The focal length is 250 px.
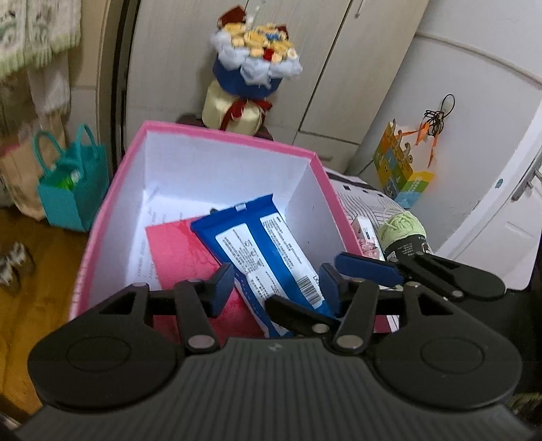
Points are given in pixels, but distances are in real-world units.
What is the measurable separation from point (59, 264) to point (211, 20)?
107.7cm

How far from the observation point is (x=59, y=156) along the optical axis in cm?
68.5

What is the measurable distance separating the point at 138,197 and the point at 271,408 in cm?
27.8

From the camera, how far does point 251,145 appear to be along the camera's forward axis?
281 mm

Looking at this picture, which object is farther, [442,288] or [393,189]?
[393,189]

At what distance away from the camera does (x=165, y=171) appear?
285 mm

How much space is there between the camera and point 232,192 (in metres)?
0.324

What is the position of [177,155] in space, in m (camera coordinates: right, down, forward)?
(-0.112, -0.062, 0.273)

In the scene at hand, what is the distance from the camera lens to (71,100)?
745mm

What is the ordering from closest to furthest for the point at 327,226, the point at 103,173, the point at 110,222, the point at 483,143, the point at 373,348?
the point at 373,348 < the point at 110,222 < the point at 327,226 < the point at 483,143 < the point at 103,173

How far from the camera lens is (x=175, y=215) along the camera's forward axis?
0.299 metres

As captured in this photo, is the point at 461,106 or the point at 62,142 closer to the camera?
the point at 461,106

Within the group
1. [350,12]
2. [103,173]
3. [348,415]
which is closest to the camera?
[348,415]

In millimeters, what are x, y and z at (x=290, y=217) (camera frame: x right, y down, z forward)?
(23, 11, 343)

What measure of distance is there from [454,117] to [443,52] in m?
0.307

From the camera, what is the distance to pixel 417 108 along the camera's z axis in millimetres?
844

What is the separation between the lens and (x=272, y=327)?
17.2 centimetres

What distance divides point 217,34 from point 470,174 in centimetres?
82.3

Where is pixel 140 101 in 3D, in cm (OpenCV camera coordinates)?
(-48.7, -39.3, 77.1)

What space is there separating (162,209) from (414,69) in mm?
1113

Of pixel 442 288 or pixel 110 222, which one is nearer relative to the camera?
pixel 442 288

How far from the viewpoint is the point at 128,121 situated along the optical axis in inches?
31.80

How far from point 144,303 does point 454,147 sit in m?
0.913
